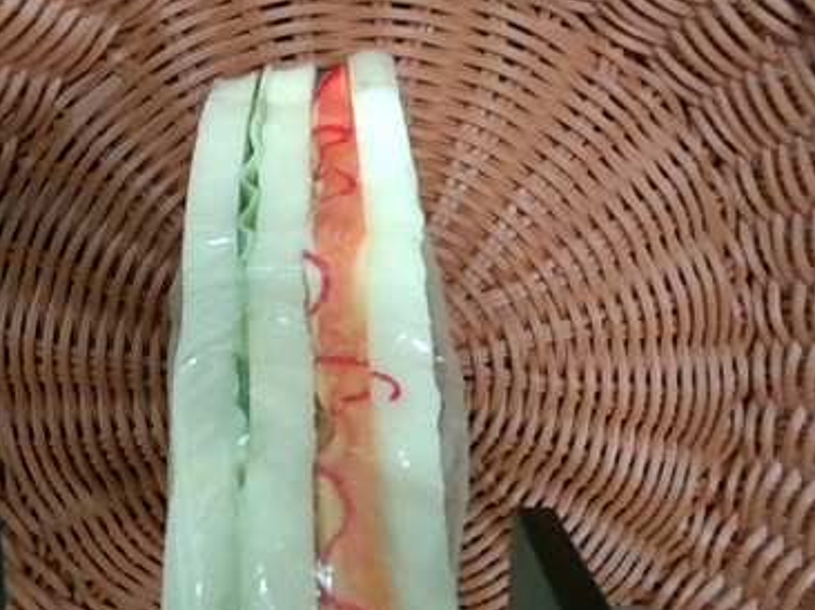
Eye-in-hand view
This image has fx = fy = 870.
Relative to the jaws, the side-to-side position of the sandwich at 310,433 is 9 mm right.
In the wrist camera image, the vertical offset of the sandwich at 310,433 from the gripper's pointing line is 20 mm up.
